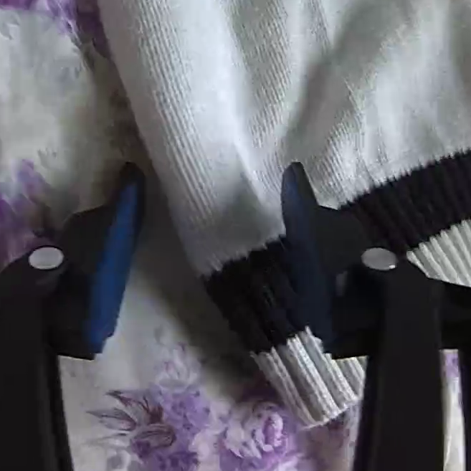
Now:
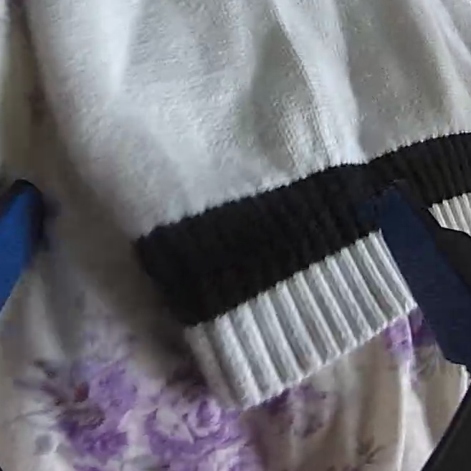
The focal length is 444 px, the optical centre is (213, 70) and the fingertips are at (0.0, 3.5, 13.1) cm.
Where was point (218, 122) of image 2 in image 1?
[271, 154]
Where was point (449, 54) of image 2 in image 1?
out of view
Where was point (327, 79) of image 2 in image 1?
[384, 98]
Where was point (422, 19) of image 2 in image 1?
out of view
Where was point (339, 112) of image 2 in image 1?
[393, 129]
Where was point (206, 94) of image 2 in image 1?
[260, 128]
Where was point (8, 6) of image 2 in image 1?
[74, 47]
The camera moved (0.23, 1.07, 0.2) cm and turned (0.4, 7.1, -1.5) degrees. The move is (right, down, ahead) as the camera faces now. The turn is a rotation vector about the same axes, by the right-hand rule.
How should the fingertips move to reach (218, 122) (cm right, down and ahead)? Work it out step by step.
In image 1: (271, 154)
Lens distortion: small
With the camera's turn undone = (271, 154) rotated by (-0.4, -7.1, 1.5) degrees = (213, 157)
Parallax in y = 157 − 122 = 35 px
Pixels from centre = 157 − 70 = 87 px
Depth = (focal length × move down − pixels from centre × move ahead) ÷ parallax = (444 × 1.07 − 87 × 0.2) ÷ 35 = (475.08 − 17.4) ÷ 35 = 457.68 ÷ 35 = 13.1 cm
Right of the camera = (x − centre x) × depth ÷ focal length = (218 − 213) × 13.1 ÷ 444 = 0.1 cm
Down from the camera = (y − centre y) × depth ÷ focal length = (122 − 70) × 13.1 ÷ 444 = 1.5 cm
Offset = (right, down, depth) − fingertips = (0.1, 1.5, 13.1) − (0.0, 3.5, 13.1) = (0.1, -2.0, 0.0) cm
Would the fingertips close on that exact spot? no
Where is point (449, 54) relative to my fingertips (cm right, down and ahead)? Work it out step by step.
In image 1: out of view, so can't triangulate
Depth by eye ≈ 19.3 cm
Right of the camera ≈ 11.4 cm
Down from the camera ≈ -0.8 cm
Offset = (right, down, depth) − fingertips = (11.4, -0.8, 19.3) − (0.0, 3.5, 13.1) = (11.4, -4.3, 6.2) cm
Would the fingertips close on that exact spot? no
